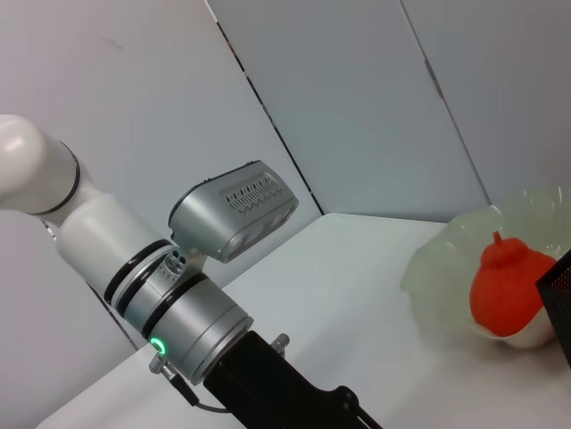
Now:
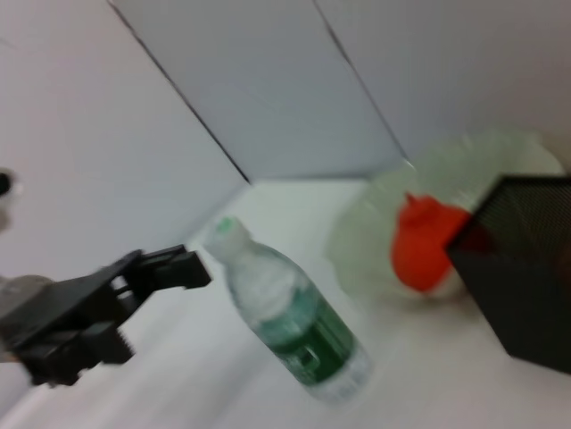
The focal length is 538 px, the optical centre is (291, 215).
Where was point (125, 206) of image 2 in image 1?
hidden
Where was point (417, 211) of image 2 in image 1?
[504, 251]
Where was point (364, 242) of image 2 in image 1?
[441, 280]
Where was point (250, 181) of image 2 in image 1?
[324, 213]
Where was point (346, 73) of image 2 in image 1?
[440, 113]
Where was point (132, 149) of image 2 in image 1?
[219, 168]
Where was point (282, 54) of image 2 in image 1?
[376, 90]
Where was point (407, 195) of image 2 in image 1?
[494, 234]
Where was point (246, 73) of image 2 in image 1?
[338, 106]
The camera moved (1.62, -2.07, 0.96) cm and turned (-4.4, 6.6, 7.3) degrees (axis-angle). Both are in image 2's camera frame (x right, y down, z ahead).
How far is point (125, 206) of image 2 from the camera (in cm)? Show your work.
Same point in image 1: hidden, so can't triangulate
Depth: about 88.9 cm
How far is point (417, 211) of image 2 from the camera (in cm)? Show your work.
Same point in image 1: (504, 251)
Lens distortion: small
With the camera's turn undone = (504, 251) rotated by (4.4, -6.6, -7.3) degrees = (435, 187)
Shift in y = 187 - 211 = -24 px
Pixels from centre = 187 - 215 = -28 px
Depth = (focal length * move down - pixels from centre * move ahead) / shift = (538 * (-2.07) - (-28) * 0.96) / (-24) = (-1113.66 - (-26.88)) / (-24) = -1086.78 / (-24) = 45.3 cm
